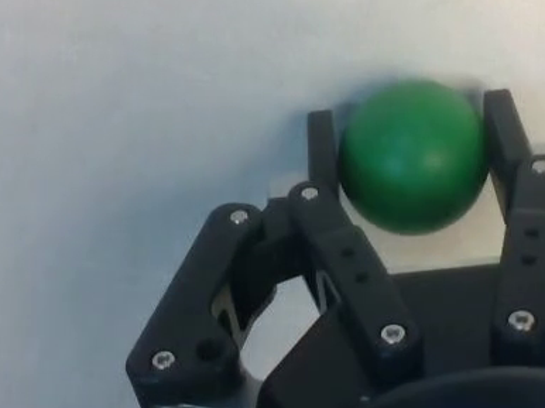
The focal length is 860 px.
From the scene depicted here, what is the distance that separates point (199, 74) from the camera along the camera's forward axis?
0.850ft

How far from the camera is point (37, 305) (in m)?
0.306

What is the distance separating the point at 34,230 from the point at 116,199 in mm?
31

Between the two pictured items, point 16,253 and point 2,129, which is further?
point 16,253

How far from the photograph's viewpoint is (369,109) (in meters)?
0.245

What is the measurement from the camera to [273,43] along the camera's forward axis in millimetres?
253

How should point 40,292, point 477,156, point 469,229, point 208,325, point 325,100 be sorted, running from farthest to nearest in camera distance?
point 40,292 → point 469,229 → point 325,100 → point 477,156 → point 208,325

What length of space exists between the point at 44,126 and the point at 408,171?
0.114 metres

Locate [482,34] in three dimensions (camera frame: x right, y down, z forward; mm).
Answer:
(60, -48, 249)

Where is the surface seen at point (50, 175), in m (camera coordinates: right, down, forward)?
(-0.071, -0.009, 0.279)

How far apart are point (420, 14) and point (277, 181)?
63mm

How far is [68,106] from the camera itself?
0.875 feet

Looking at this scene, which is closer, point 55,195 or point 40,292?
point 55,195

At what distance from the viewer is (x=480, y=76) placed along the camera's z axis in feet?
0.838

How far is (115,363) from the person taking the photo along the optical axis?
1.044ft

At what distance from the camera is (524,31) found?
9.76 inches

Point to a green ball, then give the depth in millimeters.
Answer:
(410,156), 231 millimeters
